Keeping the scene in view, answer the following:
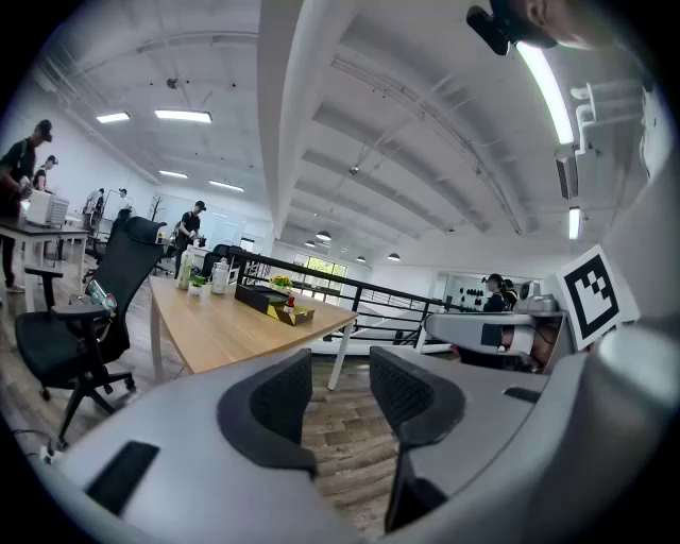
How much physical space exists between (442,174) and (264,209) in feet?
17.874

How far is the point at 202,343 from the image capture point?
1.037ft

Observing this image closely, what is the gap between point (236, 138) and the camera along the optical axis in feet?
9.216

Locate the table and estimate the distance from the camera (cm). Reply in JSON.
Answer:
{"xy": [219, 332], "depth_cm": 40.6}

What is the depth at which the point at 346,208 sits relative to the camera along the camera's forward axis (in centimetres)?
544.6

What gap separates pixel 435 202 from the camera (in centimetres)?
397.6

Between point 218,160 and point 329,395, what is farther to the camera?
point 218,160

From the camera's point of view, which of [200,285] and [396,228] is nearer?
[200,285]

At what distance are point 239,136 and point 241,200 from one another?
2387mm

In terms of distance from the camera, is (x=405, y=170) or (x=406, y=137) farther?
(x=405, y=170)

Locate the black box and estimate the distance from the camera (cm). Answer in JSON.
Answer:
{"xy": [257, 298], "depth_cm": 71.5}

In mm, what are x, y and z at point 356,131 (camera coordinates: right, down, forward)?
(290, -2514, 2298)

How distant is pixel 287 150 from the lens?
183.0 cm

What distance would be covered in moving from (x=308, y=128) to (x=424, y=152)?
229.7 cm

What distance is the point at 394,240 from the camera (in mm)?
6413

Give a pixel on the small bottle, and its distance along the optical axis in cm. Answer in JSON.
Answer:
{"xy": [290, 302], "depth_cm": 72.4}

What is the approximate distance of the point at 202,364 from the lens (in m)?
0.250

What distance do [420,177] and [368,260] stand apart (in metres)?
3.689

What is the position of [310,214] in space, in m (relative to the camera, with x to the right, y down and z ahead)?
(-1.144, -2.281, 5.988)

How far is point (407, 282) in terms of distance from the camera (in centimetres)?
588.5
